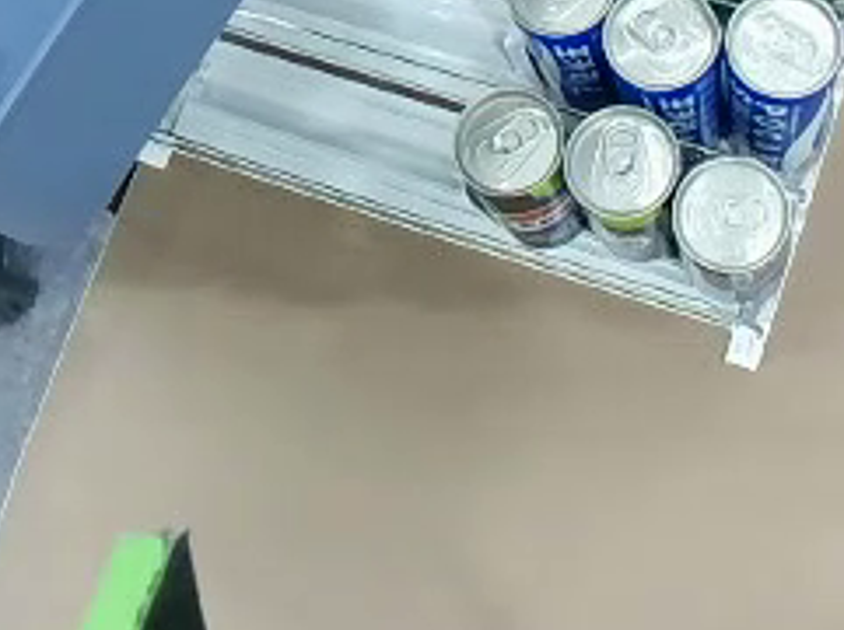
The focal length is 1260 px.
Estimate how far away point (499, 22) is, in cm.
71.0
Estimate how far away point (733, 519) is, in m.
0.626
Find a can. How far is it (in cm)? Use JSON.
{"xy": [513, 131], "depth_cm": 56.7}
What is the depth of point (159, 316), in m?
0.702
